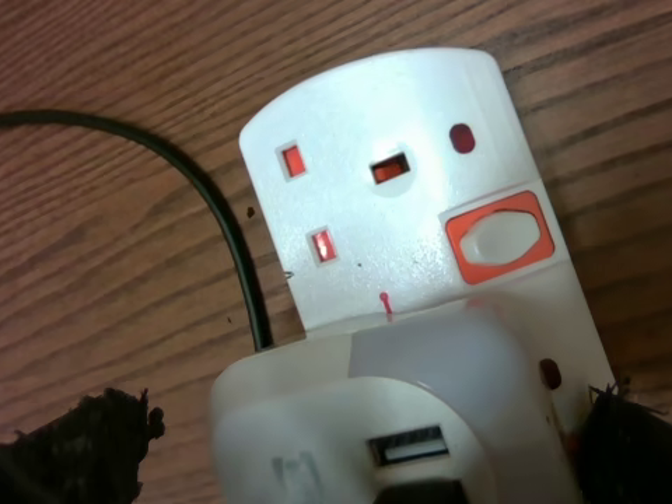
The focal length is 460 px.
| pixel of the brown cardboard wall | not in this picture |
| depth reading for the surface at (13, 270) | 19.2 centimeters |
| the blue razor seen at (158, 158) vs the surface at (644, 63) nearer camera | no blue razor in this image |
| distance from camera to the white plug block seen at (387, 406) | 7.3 centimeters |
